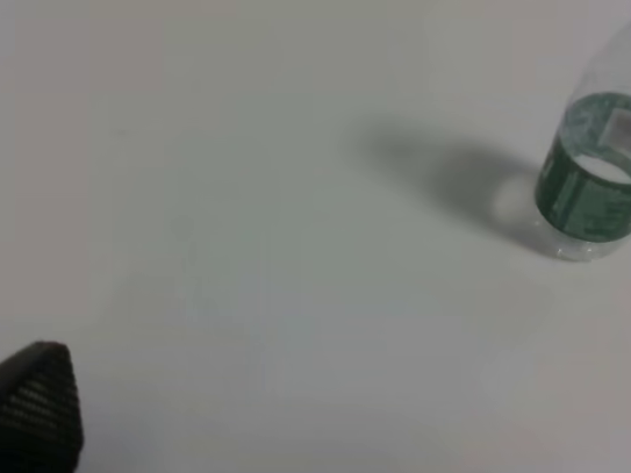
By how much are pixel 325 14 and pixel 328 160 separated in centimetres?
14.4

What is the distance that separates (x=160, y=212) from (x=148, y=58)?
13.9 centimetres

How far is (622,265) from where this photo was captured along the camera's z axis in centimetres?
39.2

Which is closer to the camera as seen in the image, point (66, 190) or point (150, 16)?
point (66, 190)

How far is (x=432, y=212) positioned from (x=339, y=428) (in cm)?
14.3

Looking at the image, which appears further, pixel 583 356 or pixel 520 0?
pixel 520 0

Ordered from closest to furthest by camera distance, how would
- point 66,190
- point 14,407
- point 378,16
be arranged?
point 14,407 → point 66,190 → point 378,16

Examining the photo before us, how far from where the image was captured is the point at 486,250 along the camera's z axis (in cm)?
39.7

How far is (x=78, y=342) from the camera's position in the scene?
360 mm

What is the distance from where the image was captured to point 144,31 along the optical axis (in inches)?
20.08

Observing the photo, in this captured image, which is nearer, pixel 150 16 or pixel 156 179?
pixel 156 179

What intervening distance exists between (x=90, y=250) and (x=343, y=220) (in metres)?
0.143

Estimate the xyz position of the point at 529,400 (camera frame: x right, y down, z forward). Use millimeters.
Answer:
(104, 79, 344)

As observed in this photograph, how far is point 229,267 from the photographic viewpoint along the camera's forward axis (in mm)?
389

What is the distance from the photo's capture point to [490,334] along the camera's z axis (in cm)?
36.6

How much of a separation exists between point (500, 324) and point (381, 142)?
141mm

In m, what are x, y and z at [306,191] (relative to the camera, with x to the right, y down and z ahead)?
(-0.006, -0.027, 0.422)

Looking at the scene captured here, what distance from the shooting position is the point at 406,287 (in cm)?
38.2

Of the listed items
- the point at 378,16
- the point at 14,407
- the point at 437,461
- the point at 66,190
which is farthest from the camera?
the point at 378,16

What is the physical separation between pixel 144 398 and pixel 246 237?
106mm

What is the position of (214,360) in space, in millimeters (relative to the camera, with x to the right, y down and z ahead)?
(-51, 62, 355)

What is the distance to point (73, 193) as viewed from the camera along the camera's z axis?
16.53 inches

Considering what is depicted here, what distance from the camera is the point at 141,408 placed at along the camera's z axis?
0.339 meters
